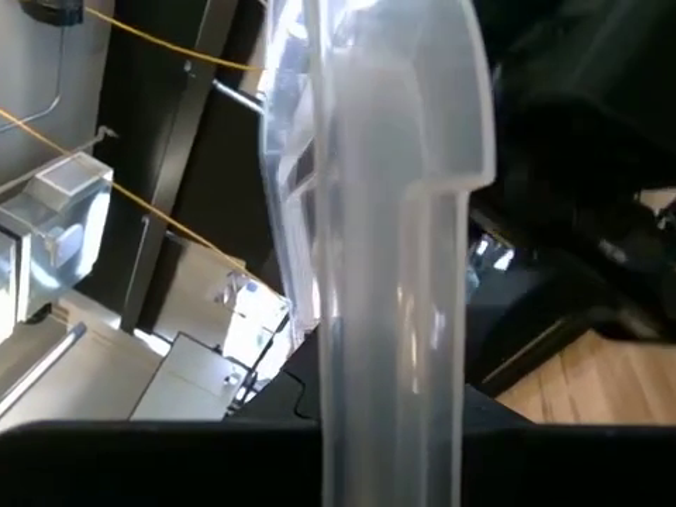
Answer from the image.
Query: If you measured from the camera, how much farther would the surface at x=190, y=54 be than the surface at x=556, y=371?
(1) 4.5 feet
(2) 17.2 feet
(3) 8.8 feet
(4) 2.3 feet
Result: 3
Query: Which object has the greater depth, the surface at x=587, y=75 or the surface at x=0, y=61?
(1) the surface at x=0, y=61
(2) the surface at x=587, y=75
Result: 1
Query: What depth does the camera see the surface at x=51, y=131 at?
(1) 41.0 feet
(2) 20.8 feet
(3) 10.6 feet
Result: 3
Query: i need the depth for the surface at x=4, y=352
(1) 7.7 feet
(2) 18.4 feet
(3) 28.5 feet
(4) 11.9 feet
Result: 4
